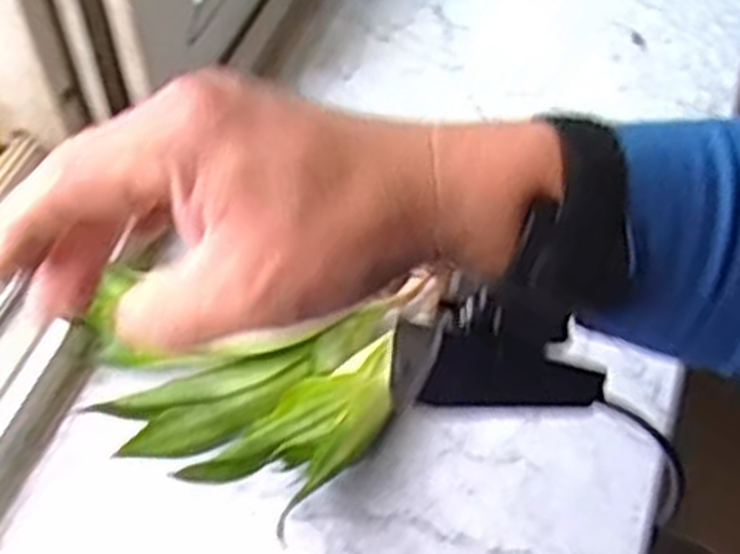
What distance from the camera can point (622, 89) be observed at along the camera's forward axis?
1.927 ft

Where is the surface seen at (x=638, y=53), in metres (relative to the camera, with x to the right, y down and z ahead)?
(0.161, -0.134, 0.596)

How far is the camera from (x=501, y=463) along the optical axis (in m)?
0.447

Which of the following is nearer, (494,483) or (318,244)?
(318,244)

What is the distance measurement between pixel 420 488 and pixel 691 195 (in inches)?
7.57

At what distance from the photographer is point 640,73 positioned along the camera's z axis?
588 millimetres

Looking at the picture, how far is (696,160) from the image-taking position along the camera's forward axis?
1.022ft

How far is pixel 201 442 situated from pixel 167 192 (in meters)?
0.170

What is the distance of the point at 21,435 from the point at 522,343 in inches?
9.13

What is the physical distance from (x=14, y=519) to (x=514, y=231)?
0.258 metres

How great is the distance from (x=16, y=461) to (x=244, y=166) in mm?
230

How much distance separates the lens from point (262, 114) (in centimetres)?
28.6

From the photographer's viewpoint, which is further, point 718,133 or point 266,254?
point 718,133

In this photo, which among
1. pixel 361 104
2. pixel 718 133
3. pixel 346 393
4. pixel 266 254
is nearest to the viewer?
pixel 266 254

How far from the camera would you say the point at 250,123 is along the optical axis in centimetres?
28.4

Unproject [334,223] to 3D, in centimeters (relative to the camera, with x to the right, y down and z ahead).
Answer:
(-0.9, -1.5, 28.2)

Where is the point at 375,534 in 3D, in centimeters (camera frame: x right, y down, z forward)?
(0.3, 10.7, 42.8)

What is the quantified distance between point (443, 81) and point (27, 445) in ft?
0.967

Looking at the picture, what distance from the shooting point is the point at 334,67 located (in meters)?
0.590

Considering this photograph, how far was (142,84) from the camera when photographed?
0.485 m

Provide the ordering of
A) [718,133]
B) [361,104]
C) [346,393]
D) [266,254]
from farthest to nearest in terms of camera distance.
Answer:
[361,104] → [346,393] → [718,133] → [266,254]

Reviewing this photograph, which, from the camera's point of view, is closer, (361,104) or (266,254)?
(266,254)

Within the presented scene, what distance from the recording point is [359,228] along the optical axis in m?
0.284
